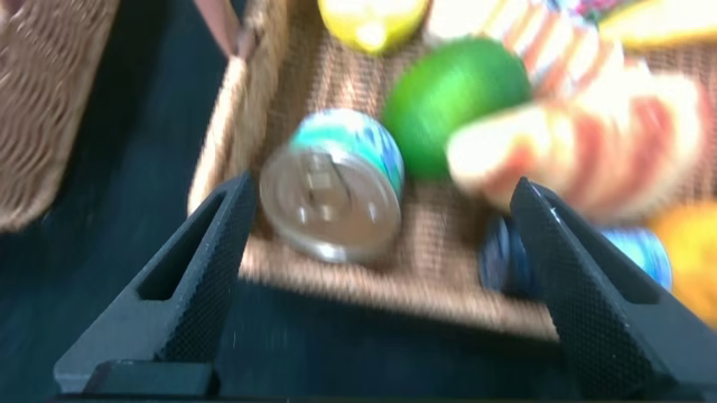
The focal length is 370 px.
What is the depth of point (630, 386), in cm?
7.2
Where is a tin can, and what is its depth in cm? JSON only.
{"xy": [332, 175], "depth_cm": 14.8}
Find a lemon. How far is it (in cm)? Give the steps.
Location: (372, 24)
Edges: (327, 27), (417, 27)
Size in the image = 417 - 327 = 90 px
Real size ≈ 4.9 cm
Depth = focal length * real size / size in the image = 370 * 4.9 / 90 = 20.1 cm
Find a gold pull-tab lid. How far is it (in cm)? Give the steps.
Location: (329, 197)
Edges: (314, 152), (336, 218)
Size in the image = sqrt((336 - 314)^2 + (218 - 152)^2) = 70 px
Real size ≈ 2.9 cm
Depth = focal length * real size / size in the image = 370 * 2.9 / 70 = 15.3 cm
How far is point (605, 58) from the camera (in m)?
0.203
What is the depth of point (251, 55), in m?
0.158
